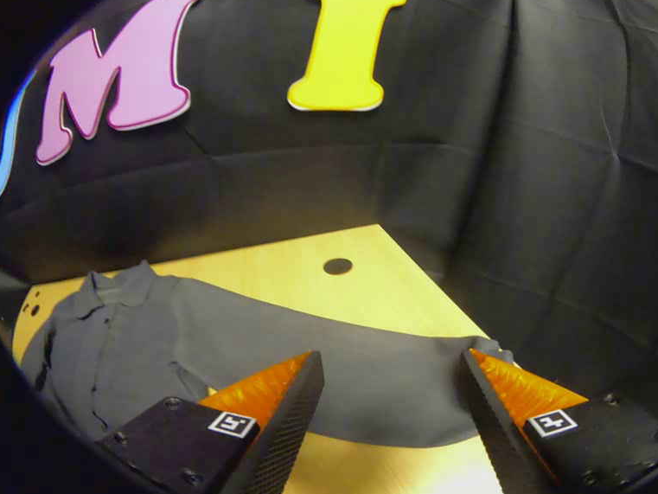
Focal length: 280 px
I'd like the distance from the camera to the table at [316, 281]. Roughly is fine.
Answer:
461 mm.
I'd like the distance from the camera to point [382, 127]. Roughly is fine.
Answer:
444 mm.
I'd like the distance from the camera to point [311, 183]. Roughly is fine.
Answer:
501 mm.
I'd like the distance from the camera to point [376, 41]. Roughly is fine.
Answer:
317 mm.
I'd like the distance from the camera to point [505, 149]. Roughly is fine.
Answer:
433 mm.
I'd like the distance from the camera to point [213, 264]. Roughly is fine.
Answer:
534 mm.
